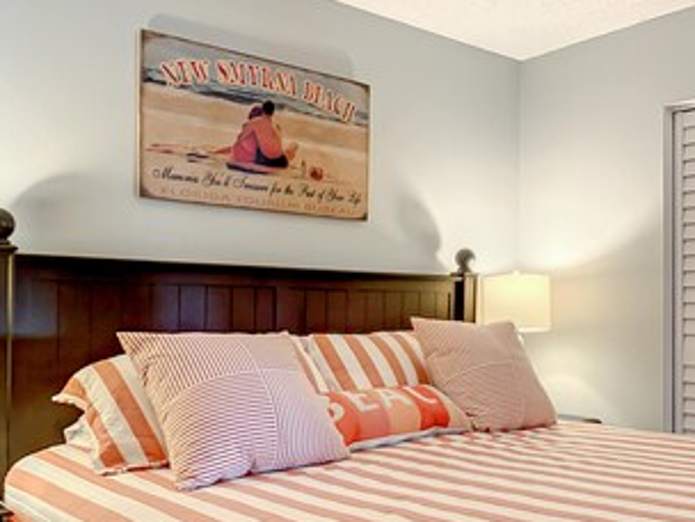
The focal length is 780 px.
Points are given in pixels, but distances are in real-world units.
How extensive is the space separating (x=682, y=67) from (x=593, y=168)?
60 cm

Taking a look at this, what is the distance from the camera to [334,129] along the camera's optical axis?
3376 millimetres

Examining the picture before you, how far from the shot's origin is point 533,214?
13.1ft

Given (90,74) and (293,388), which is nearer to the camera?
(293,388)

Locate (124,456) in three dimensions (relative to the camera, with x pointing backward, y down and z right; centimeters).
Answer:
(-209, 52, -58)

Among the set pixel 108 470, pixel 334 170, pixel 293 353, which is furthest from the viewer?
pixel 334 170

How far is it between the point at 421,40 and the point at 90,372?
2230 mm

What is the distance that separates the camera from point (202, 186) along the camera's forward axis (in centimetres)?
301

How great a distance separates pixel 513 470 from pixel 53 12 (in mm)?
2087

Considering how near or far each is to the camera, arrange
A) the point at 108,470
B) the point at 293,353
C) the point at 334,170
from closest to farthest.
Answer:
the point at 108,470 → the point at 293,353 → the point at 334,170

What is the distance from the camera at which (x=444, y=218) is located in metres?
3.78

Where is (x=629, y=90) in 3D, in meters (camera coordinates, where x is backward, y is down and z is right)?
(-3.61, -0.79, 1.32)

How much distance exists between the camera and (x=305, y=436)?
6.94ft

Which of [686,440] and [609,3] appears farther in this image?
[609,3]

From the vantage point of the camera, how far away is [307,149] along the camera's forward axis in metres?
3.29

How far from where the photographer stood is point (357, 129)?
11.3 feet

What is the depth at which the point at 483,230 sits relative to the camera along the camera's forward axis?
3923mm

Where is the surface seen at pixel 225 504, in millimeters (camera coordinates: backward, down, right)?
(-1702, 536, -265)

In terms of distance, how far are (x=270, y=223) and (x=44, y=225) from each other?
2.77ft

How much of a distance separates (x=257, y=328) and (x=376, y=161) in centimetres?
101

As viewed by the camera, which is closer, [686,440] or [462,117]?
[686,440]

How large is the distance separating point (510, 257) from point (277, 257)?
142 centimetres

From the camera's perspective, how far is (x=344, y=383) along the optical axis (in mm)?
2678
